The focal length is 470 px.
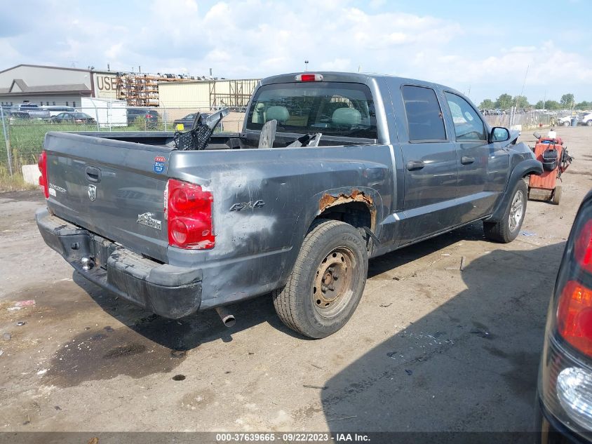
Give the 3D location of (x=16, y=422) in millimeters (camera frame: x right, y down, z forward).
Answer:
(-1653, 1186, 2757)

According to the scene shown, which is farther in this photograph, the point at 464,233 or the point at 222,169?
the point at 464,233

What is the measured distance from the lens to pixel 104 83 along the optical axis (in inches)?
2031

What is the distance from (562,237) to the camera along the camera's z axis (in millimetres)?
6685

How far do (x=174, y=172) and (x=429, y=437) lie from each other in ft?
6.88

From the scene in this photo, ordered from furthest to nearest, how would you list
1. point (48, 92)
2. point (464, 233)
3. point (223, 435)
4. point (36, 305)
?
point (48, 92)
point (464, 233)
point (36, 305)
point (223, 435)

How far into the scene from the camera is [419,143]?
172 inches

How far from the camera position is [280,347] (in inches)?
143

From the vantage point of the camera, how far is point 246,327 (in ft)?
13.0

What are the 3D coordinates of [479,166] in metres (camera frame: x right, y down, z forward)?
(2.05, -0.62, 5.21)

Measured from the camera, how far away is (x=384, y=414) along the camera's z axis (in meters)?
2.83

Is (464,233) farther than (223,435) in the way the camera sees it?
Yes

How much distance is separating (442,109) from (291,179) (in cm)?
243

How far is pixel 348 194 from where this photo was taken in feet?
11.9

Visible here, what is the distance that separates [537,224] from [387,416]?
591 cm

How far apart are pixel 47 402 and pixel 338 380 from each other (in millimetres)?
1877

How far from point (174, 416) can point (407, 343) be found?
185 cm

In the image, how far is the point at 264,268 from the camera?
10.1 feet

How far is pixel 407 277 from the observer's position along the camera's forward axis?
5.07 meters

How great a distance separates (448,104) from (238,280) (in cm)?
324

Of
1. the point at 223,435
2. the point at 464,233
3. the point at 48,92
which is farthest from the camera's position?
the point at 48,92

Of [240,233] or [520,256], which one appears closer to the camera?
[240,233]

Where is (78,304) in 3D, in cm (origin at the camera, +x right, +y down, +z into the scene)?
(-204, 77, 437)
